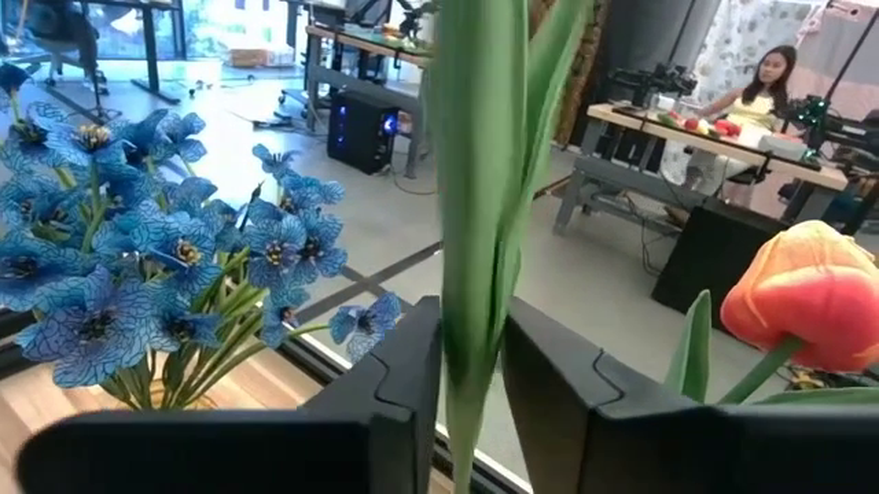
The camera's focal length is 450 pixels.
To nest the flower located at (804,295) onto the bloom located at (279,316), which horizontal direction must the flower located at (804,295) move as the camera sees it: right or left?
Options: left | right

left

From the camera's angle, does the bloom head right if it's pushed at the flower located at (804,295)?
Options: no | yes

yes

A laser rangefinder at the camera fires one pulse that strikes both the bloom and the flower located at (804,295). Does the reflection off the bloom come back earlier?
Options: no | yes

no

